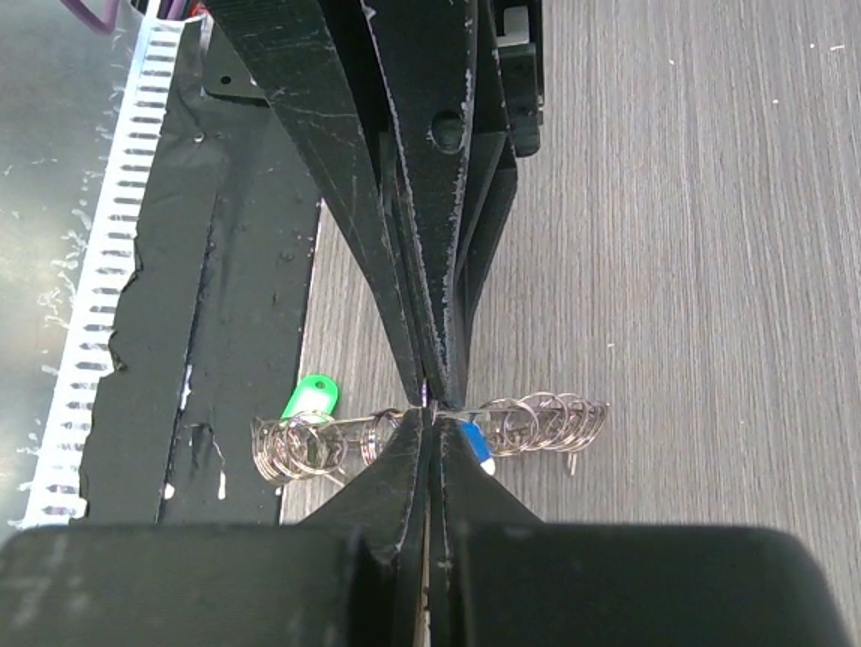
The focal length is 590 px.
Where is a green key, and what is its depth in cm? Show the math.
Pixel: (315, 394)
Endpoints: (291, 396), (338, 393)
Size in pixels = √((338 − 291)² + (396 − 393)²) = 47 px
Physical size ≈ 2.5 cm
Depth = focal length × physical size ÷ size in pixels = 590 × 2.5 ÷ 47 = 31.4 cm
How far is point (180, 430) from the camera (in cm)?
31.1
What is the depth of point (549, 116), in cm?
37.1
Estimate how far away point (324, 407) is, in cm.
31.2
